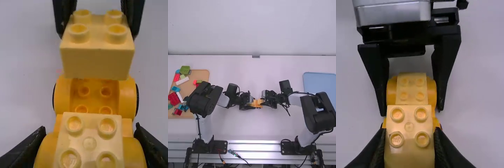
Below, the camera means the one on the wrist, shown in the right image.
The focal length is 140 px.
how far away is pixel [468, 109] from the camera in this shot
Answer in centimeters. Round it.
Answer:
17 cm
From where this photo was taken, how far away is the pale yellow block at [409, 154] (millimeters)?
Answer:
81 mm
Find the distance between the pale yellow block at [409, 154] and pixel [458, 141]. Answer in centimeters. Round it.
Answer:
9 cm
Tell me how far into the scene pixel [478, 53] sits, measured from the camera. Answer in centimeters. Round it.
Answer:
23 cm
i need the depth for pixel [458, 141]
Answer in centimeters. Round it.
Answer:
15 cm
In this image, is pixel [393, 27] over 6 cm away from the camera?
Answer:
yes
